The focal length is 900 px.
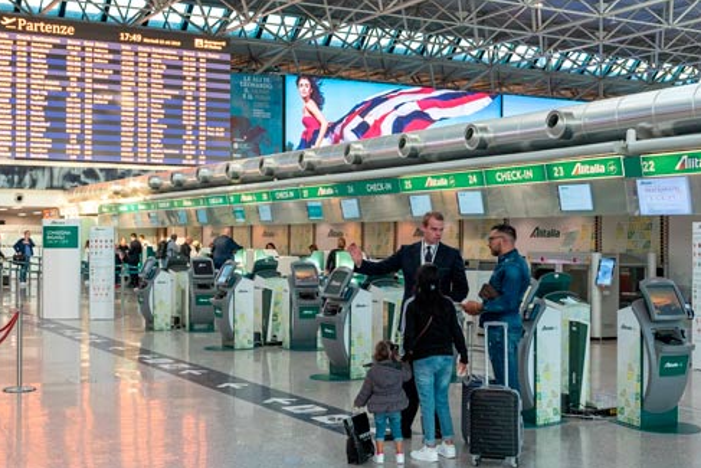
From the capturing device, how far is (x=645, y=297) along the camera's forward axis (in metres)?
7.55

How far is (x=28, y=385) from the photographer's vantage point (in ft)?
30.6

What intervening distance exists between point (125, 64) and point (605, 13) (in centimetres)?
1521

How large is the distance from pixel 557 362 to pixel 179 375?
451cm

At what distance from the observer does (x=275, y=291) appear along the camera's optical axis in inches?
520

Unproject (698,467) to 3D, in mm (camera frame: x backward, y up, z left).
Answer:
(-6211, -1590, -2372)

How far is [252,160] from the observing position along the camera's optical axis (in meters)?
20.6

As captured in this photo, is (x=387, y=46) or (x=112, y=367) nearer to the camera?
(x=112, y=367)

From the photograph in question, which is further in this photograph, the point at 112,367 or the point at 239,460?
the point at 112,367

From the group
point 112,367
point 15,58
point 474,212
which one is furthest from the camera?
point 15,58

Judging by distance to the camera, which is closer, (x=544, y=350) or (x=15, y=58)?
(x=544, y=350)

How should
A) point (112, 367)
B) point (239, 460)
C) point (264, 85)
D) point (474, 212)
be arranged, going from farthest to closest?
point (264, 85), point (474, 212), point (112, 367), point (239, 460)

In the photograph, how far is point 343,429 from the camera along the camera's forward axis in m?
7.28

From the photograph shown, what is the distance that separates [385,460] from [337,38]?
107ft

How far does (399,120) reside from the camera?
118 feet

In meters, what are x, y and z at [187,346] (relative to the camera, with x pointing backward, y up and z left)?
(-13.03, -1.63, 2.36)

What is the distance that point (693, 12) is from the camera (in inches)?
1293

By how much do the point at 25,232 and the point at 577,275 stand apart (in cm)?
2215

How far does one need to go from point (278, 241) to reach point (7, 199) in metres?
11.3

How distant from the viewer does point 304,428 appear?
7.34m

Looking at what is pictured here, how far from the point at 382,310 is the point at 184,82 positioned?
704 inches

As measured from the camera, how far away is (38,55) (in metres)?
24.8

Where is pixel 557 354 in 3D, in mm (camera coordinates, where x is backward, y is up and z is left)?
(-7726, -1029, -1761)
